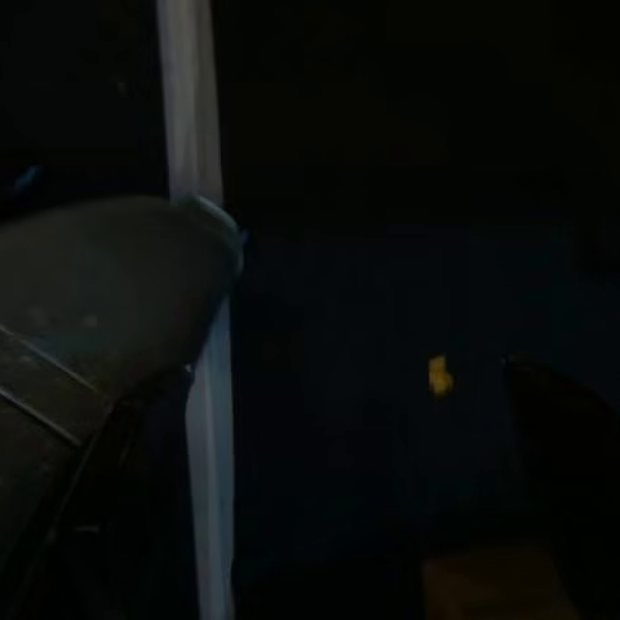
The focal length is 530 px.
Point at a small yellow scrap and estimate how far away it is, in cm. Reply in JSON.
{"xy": [437, 373], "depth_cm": 70.5}
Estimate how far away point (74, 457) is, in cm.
7.8
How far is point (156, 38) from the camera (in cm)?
55.7
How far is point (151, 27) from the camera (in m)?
0.554
